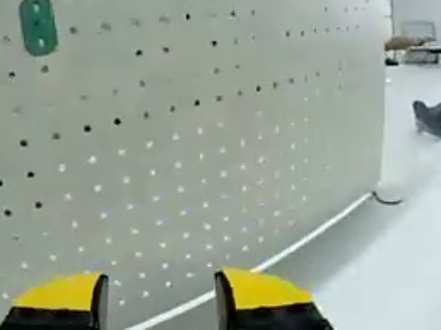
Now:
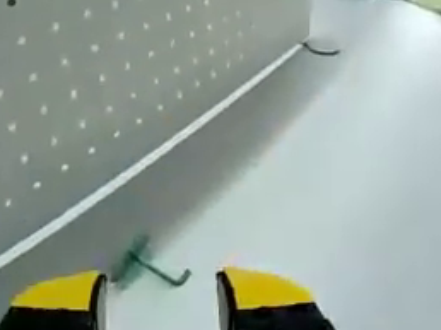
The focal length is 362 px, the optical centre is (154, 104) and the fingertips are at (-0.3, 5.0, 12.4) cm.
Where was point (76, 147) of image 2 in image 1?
[154, 262]
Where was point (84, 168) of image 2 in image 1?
[157, 276]
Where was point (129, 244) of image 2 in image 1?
out of view
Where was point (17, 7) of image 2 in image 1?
[128, 157]
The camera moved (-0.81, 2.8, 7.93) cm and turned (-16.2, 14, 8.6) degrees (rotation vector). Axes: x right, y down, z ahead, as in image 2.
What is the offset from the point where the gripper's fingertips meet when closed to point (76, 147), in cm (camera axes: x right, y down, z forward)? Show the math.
Same point in image 1: (154, 262)
Lens distortion: too large to triangulate
Estimated depth ~ 27.0 cm
Right of the camera ~ -6.0 cm
Down from the camera ~ 3.3 cm
From the fingertips = (right, down, depth) - fingertips = (-6.0, 3.3, 27.0) - (-0.3, 5.0, 12.4) = (-5.7, -1.7, 14.6) cm
Between the fingers? no
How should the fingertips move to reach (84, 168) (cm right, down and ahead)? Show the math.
Same point in image 1: (157, 276)
Lens distortion: too large to triangulate
Estimated depth ~ 28.2 cm
Right of the camera ~ -5.6 cm
Down from the camera ~ 5.1 cm
From the fingertips = (right, down, depth) - fingertips = (-5.6, 5.1, 28.2) - (-0.3, 5.0, 12.4) = (-5.3, 0.1, 15.8) cm
Between the fingers? no
